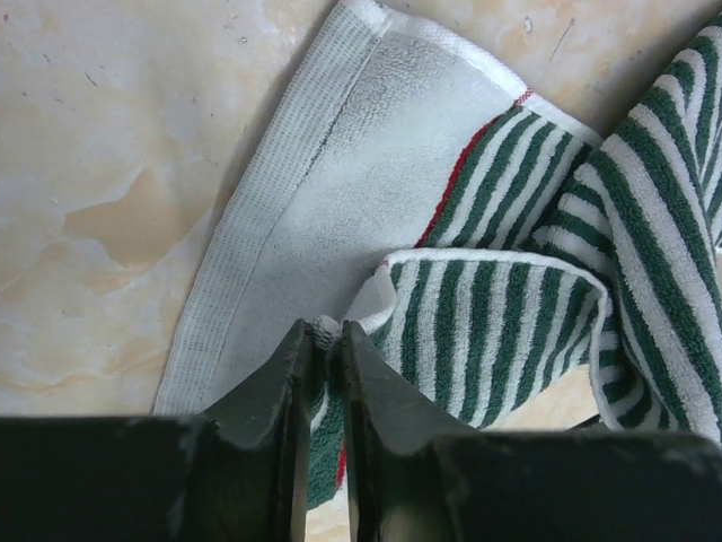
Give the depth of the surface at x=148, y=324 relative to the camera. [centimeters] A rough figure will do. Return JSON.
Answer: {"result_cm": 17}
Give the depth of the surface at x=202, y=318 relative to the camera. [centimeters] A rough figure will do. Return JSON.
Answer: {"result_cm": 18}
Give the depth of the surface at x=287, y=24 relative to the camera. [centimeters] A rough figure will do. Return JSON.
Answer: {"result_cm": 15}
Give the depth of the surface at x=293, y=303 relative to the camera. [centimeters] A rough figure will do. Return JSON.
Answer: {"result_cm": 19}
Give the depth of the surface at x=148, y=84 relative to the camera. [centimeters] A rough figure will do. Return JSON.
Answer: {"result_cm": 13}
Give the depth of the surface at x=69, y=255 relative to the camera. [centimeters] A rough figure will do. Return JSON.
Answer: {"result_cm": 14}
